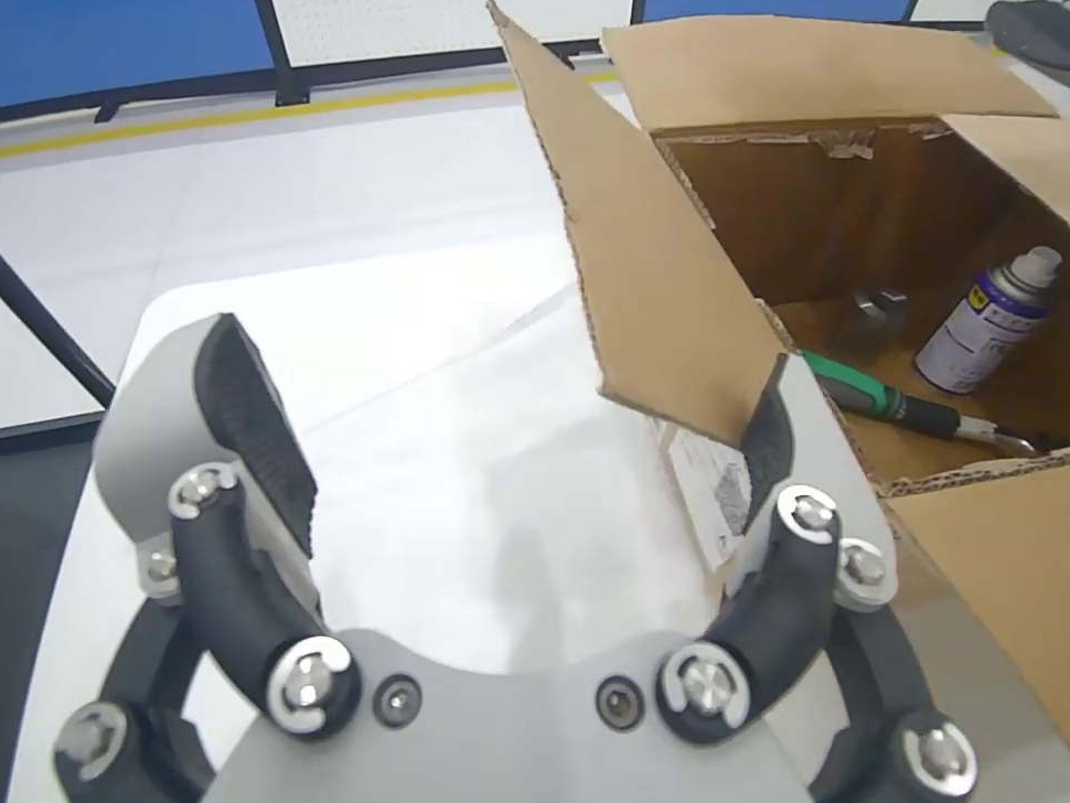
> Work out how far the screwdriver at pixel (878, 397) is from the cylindrical spray can at pixel (988, 322).
7.9 cm.
> Measure the cylindrical spray can for me, longest side.
11.3 cm.
> open gripper how much for the cylindrical spray can?
4.4 cm.
